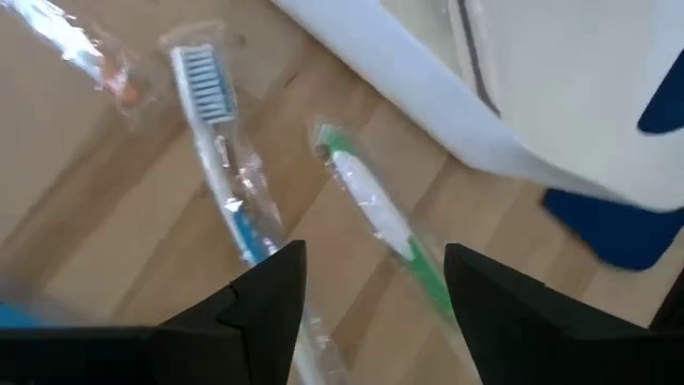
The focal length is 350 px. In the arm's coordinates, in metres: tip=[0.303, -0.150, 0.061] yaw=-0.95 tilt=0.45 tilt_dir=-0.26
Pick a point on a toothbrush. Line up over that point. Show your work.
Toothbrush: at (355, 175)
Going straight down, the gripper lands at: (328, 230)
Gap right in the image ~ 0.012 m
Gap up in the image ~ 0.025 m
Image right, in the arm's axes = (cos(yaw), sin(yaw)) = (cos(-0.95), sin(-0.95)) = (0.582, -0.813)
Image up, in the arm's axes = (-sin(yaw), cos(yaw)) = (0.813, 0.582)
Move = gap right * image right + gap up * image up = 0.012 * (0.582, -0.813) + 0.025 * (0.813, 0.582) = (0.027, 0.005) m
Target = tip + move = (0.303, -0.150) + (0.027, 0.005) = (0.330, -0.145) m
Length of the move = sqrt(0.027**2 + 0.005**2) = 0.027 m
Lined up to begin with (within 0.02 m)? 0.027 >= 0.02, so no
